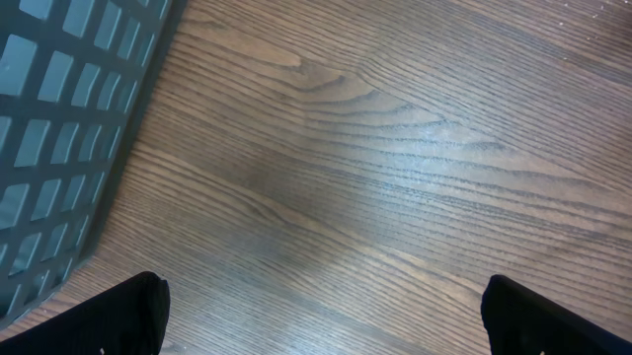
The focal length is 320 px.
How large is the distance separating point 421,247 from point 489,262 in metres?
0.061

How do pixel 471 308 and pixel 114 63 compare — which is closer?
pixel 114 63

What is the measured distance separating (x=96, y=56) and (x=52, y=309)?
26.0cm

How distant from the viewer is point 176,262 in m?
0.291

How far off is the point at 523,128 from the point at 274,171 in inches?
8.49

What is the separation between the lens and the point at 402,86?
0.271 meters

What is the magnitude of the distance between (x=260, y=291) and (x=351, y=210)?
110 mm

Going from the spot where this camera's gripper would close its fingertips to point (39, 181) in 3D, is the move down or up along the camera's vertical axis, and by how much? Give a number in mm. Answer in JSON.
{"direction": "up", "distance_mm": 32}

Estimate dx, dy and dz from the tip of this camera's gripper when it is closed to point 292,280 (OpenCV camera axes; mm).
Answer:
(-22, 57, 192)

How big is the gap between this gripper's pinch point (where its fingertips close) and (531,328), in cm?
5.4

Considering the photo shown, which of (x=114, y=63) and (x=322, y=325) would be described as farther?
(x=322, y=325)

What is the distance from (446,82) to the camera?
0.883ft

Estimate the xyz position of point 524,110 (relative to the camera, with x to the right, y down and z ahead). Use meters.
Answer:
(0.174, -0.057, 0.268)

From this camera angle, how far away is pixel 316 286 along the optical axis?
28.6 centimetres

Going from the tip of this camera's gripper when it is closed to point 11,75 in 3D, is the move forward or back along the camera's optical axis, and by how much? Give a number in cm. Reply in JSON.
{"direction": "forward", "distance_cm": 4.2}

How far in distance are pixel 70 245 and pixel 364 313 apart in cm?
24.2

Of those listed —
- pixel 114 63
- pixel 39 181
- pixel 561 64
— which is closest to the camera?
pixel 39 181

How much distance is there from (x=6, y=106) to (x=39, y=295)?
0.500 feet

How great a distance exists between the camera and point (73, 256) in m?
0.246

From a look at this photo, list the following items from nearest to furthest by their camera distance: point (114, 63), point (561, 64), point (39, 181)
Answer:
1. point (39, 181)
2. point (114, 63)
3. point (561, 64)

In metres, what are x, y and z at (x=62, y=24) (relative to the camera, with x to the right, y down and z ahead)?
(-0.122, -0.074, 0.151)

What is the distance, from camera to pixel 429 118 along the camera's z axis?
0.891 feet

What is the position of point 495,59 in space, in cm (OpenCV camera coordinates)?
(14.8, -10.0, 26.6)

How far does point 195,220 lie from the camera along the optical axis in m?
0.287

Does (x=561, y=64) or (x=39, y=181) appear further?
(x=561, y=64)

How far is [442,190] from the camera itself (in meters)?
0.275

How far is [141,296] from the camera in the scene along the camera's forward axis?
8.8 cm
